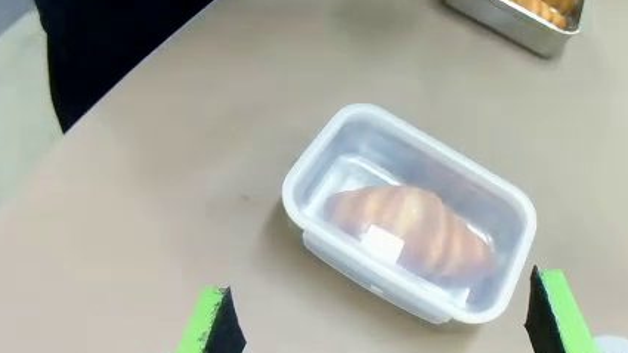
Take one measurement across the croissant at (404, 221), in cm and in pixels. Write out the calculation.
True size ~ 13.5 cm
Endpoints: (352, 190), (488, 272)
Size in the image = sqrt((488 - 352)**2 + (272 - 190)**2) = 159 px
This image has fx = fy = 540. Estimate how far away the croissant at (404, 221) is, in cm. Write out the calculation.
Distance from the camera = focal length * true size / size in the image = 540 * 13.5 / 159 = 45.8 cm
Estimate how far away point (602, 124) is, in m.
0.617
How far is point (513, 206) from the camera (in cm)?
44.1
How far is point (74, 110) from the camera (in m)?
0.703
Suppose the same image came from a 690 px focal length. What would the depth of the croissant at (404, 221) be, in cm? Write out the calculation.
Distance from the camera = focal length * true size / size in the image = 690 * 13.5 / 159 = 58.6 cm
